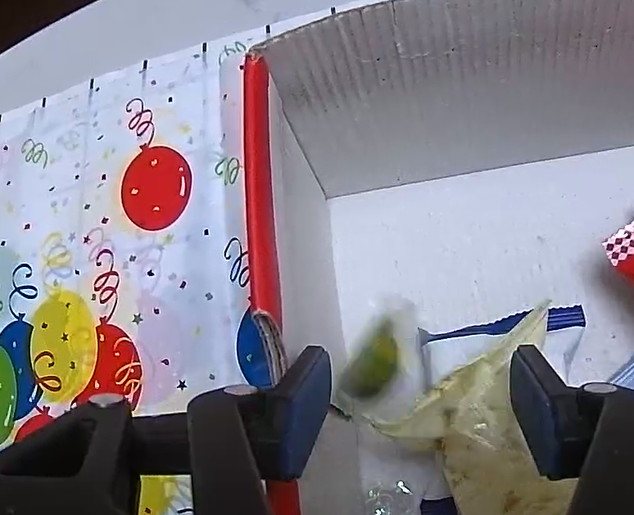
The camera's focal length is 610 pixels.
<question>What is the depth value of the point at x=138, y=343? Round it. Say it as you would aloud.</question>
<answer>twenty-eight centimetres</answer>
<question>Farther one, the point at x=189, y=336 or the point at x=587, y=29?</question>
<answer>the point at x=189, y=336</answer>
<question>Is the point at x=578, y=206 nearer the camera than the point at x=255, y=225, or is it the reverse?</question>
<answer>the point at x=255, y=225</answer>
<question>camera to the point at x=321, y=210 distance pls
Round it. Say it as you would aloud.</question>
<answer>twenty-six centimetres</answer>
<question>Let me know the depth of the point at x=122, y=269. Round it. Say it as you would aloud.</question>
<answer>thirty centimetres</answer>
